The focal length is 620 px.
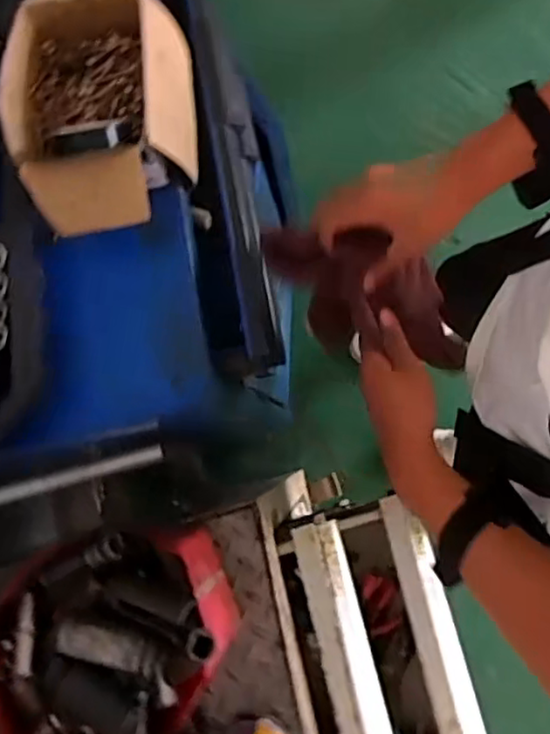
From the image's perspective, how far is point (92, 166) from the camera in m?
0.477

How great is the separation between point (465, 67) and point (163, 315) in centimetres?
142.9

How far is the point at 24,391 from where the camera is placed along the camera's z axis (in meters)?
0.510

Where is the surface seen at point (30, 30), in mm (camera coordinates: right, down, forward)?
(-210, -293, 503)

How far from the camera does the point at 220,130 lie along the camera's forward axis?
58.8 centimetres

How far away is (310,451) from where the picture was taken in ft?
4.729

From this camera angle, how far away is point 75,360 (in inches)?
20.64

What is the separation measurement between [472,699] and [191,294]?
1.883ft

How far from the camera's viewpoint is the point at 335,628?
2.358 ft

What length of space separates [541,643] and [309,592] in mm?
342

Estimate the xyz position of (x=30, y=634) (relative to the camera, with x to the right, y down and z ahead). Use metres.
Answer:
(-0.210, 0.219, 0.631)

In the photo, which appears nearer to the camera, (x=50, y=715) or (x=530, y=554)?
(x=530, y=554)

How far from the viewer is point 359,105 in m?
1.561

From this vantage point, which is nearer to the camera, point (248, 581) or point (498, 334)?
point (498, 334)

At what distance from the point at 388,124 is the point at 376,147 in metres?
0.083

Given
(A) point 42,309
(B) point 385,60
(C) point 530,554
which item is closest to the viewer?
(C) point 530,554

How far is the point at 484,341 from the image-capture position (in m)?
0.586

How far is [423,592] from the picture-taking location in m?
0.806

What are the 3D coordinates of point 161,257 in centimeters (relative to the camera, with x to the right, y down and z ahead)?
(-9.8, -10.5, 54.9)

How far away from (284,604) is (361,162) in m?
1.187

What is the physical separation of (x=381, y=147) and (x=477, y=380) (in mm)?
1153

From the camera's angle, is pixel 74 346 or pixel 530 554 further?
pixel 74 346

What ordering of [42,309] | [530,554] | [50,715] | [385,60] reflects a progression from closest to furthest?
[530,554] → [42,309] → [50,715] → [385,60]
